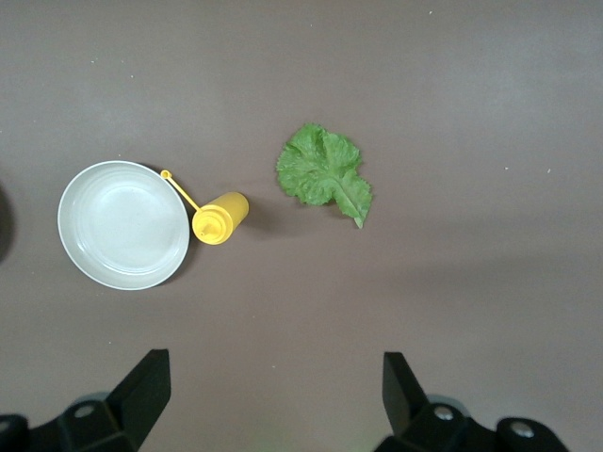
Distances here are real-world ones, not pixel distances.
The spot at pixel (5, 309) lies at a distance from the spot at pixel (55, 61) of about 40.3 centimetres.
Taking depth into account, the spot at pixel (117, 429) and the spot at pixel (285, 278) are 47.6 centimetres apart.
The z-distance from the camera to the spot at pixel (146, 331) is 59.9 centimetres.
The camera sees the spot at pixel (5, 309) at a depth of 59.3 centimetres.
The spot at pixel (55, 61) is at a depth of 51.7 centimetres.
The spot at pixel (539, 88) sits 51.7 centimetres from the camera.
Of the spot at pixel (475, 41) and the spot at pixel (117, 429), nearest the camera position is the spot at pixel (117, 429).
